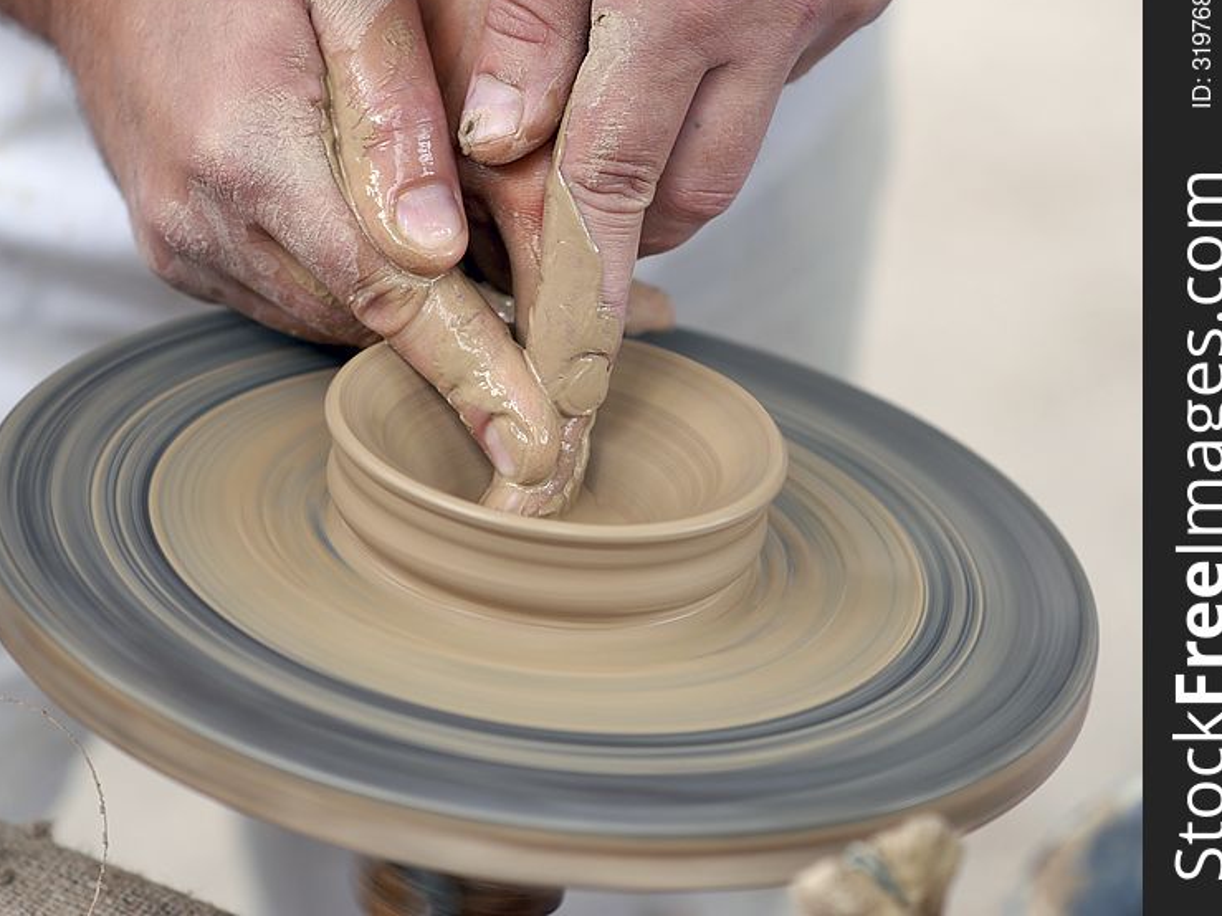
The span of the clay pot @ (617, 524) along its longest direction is 112 millimetres.
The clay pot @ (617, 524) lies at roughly 667 millimetres from the camera.
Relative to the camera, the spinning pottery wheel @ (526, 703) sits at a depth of 585 millimetres.
